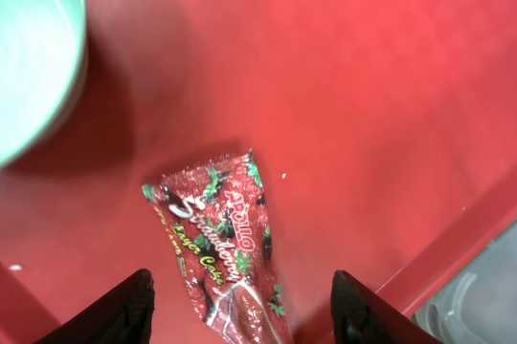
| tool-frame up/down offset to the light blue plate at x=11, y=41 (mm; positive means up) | 67 |
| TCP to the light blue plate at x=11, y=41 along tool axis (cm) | 7.6 |
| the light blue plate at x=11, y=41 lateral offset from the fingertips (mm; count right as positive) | -103 |
